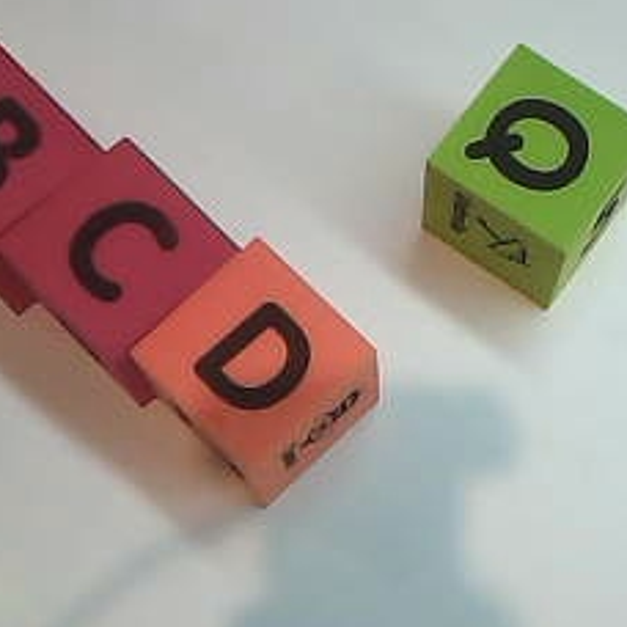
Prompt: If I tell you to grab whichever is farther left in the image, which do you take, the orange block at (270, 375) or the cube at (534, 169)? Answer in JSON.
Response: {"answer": "the orange block"}

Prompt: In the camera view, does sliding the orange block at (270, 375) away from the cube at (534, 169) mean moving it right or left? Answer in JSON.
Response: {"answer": "left"}

